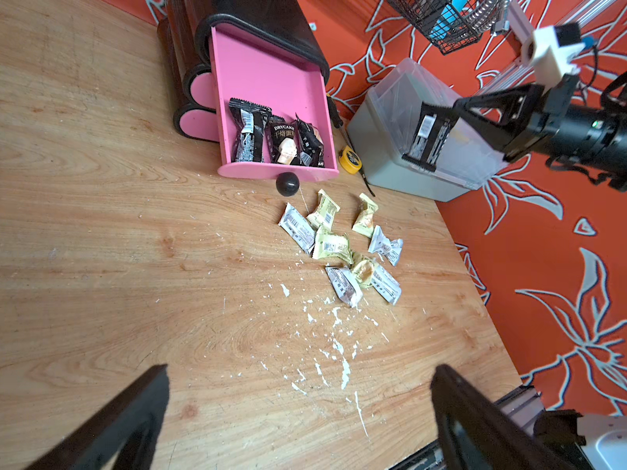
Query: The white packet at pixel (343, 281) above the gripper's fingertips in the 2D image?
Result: Yes.
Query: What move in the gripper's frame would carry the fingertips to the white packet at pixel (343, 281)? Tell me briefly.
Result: Go 3.0 inches right, 7.0 inches down and 11.2 inches forward.
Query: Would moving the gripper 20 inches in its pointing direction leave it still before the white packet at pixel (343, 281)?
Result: No.
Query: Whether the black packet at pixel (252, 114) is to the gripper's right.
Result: No.
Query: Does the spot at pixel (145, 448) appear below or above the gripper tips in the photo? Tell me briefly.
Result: The spot at pixel (145, 448) appears below the gripper tips in the photo.
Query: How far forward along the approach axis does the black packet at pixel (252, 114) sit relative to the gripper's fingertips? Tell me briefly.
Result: I'd say 11.2 inches.
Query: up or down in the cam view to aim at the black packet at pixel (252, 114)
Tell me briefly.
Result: Looks like up.
